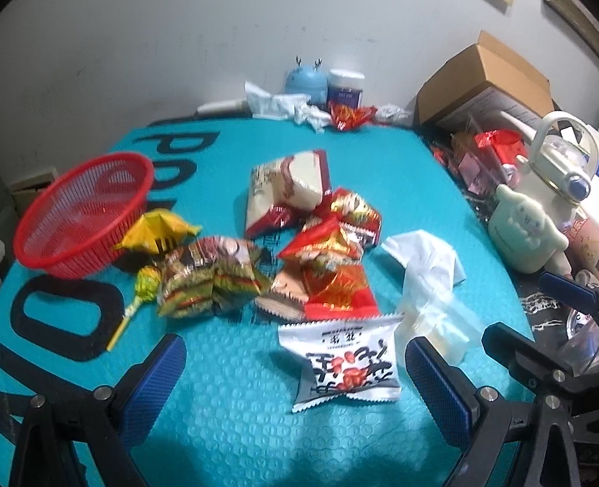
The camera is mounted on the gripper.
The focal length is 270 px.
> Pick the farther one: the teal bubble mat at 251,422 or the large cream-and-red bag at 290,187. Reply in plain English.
Comparing how far the teal bubble mat at 251,422 and the large cream-and-red bag at 290,187 are from the camera, the farther is the large cream-and-red bag.
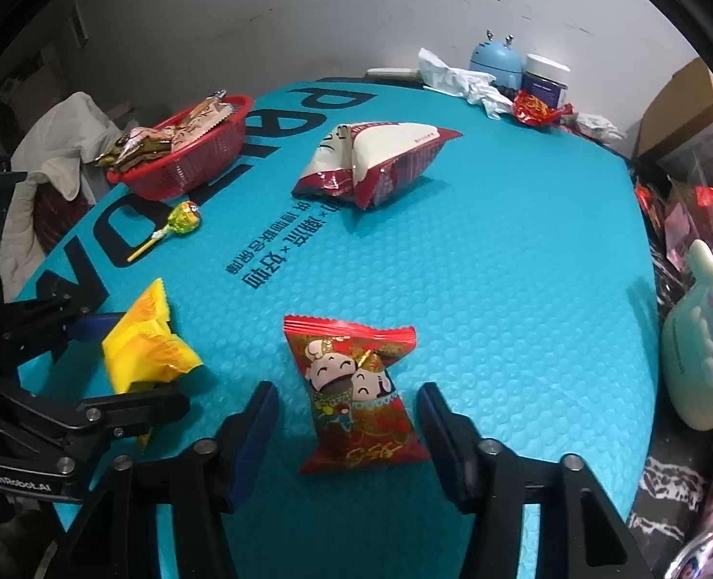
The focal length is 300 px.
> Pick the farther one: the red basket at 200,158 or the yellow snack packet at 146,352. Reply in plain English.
Comparing how far the red basket at 200,158 and the yellow snack packet at 146,352 are from the camera, the farther is the red basket.
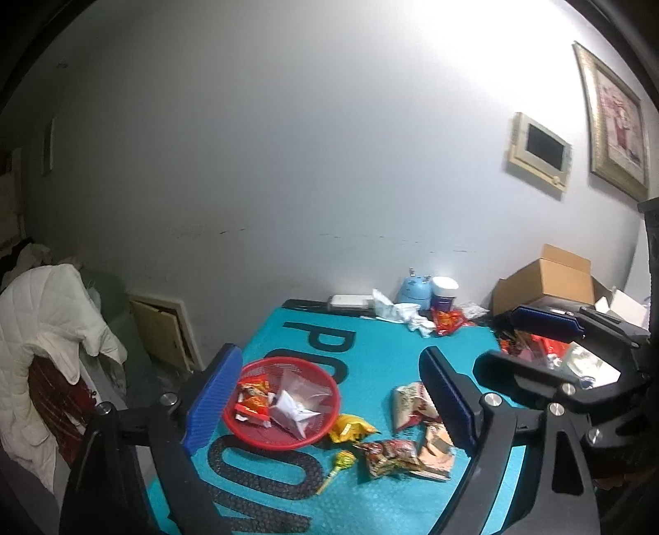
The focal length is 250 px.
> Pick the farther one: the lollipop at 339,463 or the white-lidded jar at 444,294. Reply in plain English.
Comparing how far the lollipop at 339,463 and the white-lidded jar at 444,294 are from the camera, the farther is the white-lidded jar.
